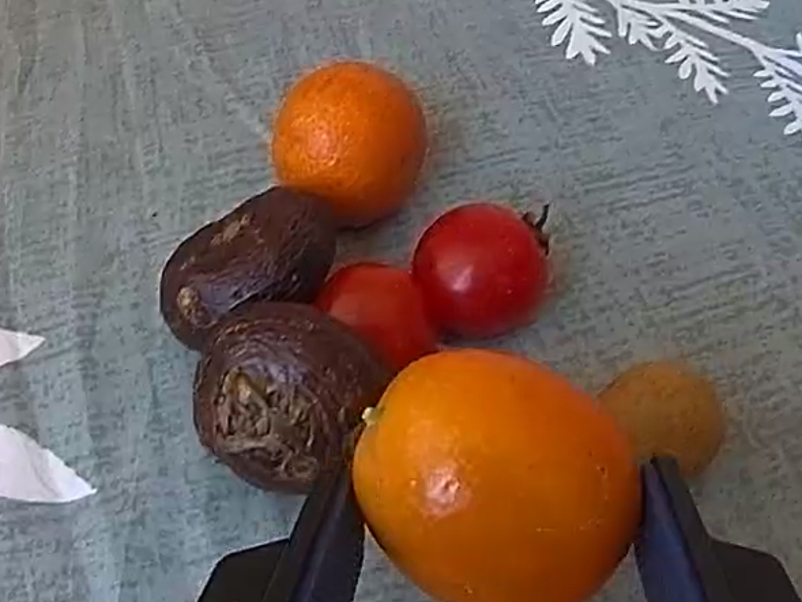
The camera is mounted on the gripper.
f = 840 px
1. Would an on-camera flash light the orange at x=494, y=482 less strongly than the kiwi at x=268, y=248?
A: no
B: yes
A: no
2. With pixel x growing to the right, is the x of the kiwi minus the x of the orange at x=494, y=482 negative or positive?
A: negative
B: positive
A: negative
3. Of the statements the kiwi is nearer or the orange at x=494, y=482 is nearer, regarding closeness to the lens, which one is an error?
A: the kiwi is nearer
B: the orange is nearer
A: the kiwi is nearer
4. A list of the two items meant to run from right to left was accidentally written left to right. Which item heads that mistaken list, the kiwi or the orange at x=494, y=482?
A: the orange
B: the kiwi
B: the kiwi
